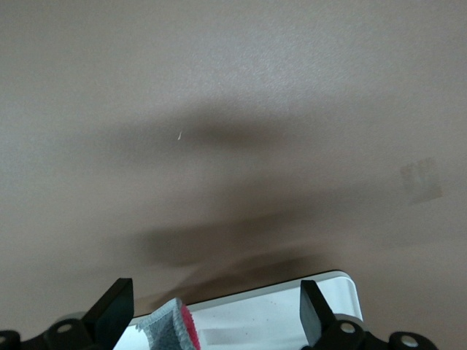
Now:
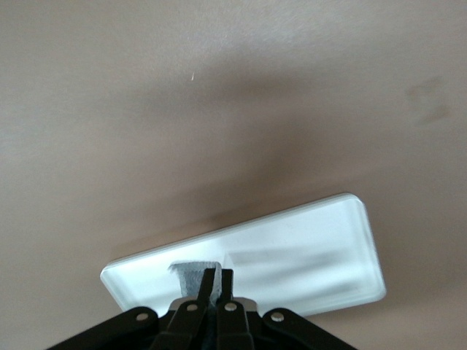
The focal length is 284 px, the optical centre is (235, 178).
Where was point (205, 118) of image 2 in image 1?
[188, 180]
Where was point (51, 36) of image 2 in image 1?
[27, 82]
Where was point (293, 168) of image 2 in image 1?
[280, 240]
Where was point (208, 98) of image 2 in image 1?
[193, 160]
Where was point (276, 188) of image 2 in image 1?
[260, 260]
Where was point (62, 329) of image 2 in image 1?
out of view
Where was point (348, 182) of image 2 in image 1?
[338, 259]
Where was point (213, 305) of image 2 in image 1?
on the gripper
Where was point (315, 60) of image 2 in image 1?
[309, 131]
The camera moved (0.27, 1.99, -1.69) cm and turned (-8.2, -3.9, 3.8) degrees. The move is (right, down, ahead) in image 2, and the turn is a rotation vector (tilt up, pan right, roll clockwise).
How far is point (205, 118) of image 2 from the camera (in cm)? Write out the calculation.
In image 1: (188, 180)
Lens distortion: small
Without the rotation = (188, 180) rotated by (8.2, 3.9, -3.8) degrees = (206, 142)
Shift in y = 142 - 118 = 24 px
Pixels from centre = 142 - 178 = -36 px
Depth = (focal length × move down - pixels from centre × move ahead) / shift = (284 × 1.99 - (-36) × (-1.69)) / 24 = (565.16 - 60.84) / 24 = 504.32 / 24 = 21.0 cm
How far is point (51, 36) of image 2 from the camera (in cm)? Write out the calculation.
In image 1: (27, 82)
Lens distortion: small
Without the rotation = (27, 82) rotated by (8.2, 3.9, -3.8) degrees = (38, 54)
Shift in y = 54 - 36 = 18 px
Pixels from centre = 54 - 178 = -124 px
Depth = (focal length × move down - pixels from centre × move ahead) / shift = (284 × 1.99 - (-124) × (-1.69)) / 18 = (565.16 - 209.56) / 18 = 355.6 / 18 = 19.8 cm
